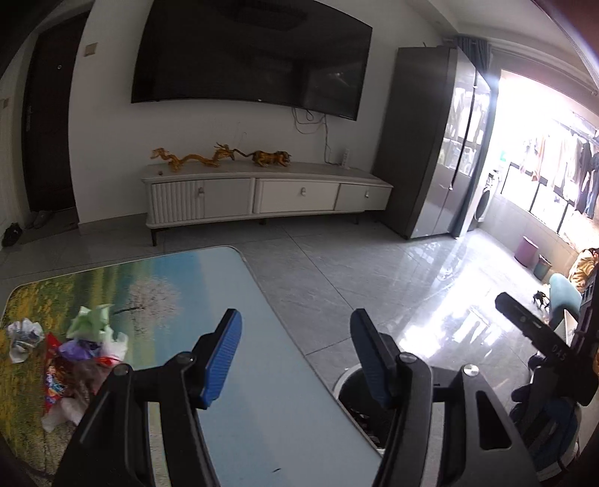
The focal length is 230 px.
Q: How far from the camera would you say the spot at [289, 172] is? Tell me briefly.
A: The depth of the spot at [289, 172] is 132.0 cm.
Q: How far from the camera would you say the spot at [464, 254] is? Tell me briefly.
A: The depth of the spot at [464, 254] is 185.6 cm.
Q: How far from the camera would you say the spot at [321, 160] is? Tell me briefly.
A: The depth of the spot at [321, 160] is 169.3 cm.
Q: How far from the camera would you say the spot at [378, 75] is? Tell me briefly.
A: The depth of the spot at [378, 75] is 143.1 cm.
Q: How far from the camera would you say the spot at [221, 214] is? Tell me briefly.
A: The depth of the spot at [221, 214] is 126.0 cm.
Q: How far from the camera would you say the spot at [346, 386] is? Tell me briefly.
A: The depth of the spot at [346, 386] is 47.9 cm.
